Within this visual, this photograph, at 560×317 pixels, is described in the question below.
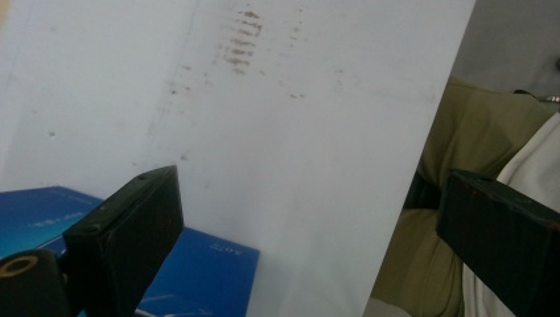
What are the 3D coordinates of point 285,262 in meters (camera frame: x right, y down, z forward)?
(0.006, 0.118, 0.327)

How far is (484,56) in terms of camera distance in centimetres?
101.5

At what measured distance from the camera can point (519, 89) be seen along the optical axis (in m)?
1.020

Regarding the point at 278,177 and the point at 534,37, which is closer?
the point at 278,177

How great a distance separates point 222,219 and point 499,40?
47.32 inches

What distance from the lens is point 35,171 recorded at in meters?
0.326

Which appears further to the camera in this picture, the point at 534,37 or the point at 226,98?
the point at 534,37

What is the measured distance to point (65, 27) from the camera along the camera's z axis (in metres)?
0.325

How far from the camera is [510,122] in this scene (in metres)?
0.407

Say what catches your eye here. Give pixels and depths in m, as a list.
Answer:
- box (198, 271): 0.254 m
- white board (297, 132): 0.324 m

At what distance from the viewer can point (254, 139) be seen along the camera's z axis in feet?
1.062

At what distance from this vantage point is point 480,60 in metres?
1.015

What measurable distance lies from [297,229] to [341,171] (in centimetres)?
8.2

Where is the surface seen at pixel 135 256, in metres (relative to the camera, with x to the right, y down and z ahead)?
(-0.036, 0.024, 0.070)

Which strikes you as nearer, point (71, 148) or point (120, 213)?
point (120, 213)

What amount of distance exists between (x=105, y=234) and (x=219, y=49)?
29.9 cm

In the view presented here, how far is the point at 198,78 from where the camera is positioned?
32.2 cm

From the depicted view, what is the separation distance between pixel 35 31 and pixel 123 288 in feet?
1.310
